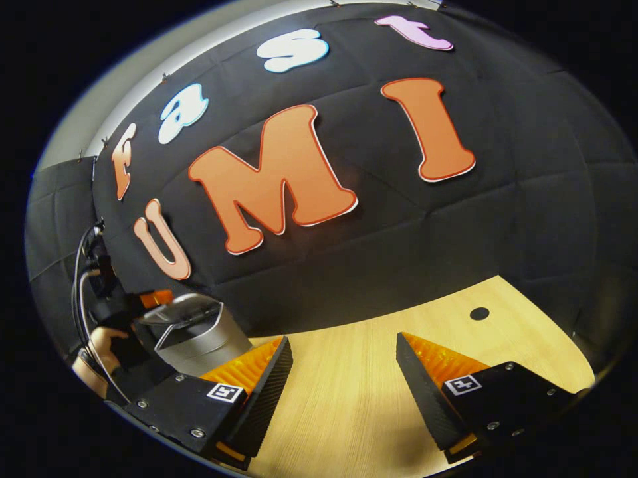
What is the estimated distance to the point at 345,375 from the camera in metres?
0.42

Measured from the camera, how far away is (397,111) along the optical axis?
15.48 inches

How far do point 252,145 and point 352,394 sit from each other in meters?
0.70

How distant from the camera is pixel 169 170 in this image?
1.664 ft

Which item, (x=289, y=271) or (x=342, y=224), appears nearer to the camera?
(x=342, y=224)

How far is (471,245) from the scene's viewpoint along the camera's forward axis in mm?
474

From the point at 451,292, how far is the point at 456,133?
0.52 metres

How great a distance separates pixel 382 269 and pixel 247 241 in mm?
365

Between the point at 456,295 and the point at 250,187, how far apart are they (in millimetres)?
674

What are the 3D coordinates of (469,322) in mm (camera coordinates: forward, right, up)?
(399, 375, -238)

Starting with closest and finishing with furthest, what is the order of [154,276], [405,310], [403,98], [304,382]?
[403,98] → [304,382] → [405,310] → [154,276]

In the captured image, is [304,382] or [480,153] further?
[304,382]

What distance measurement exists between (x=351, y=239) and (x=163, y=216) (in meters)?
0.59

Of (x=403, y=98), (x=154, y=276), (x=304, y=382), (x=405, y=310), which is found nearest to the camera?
(x=403, y=98)

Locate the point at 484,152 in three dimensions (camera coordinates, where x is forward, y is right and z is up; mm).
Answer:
(383, 419, 262)

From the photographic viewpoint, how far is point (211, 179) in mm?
495

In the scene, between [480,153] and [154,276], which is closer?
[480,153]

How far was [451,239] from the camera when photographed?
0.48 metres

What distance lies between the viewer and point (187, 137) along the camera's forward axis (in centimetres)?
47.6

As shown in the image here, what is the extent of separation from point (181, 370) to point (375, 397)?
1.401ft

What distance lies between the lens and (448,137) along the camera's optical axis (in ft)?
1.28

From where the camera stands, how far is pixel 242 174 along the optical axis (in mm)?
482

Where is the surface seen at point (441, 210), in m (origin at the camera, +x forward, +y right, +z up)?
(0.457, 0.299, 0.081)
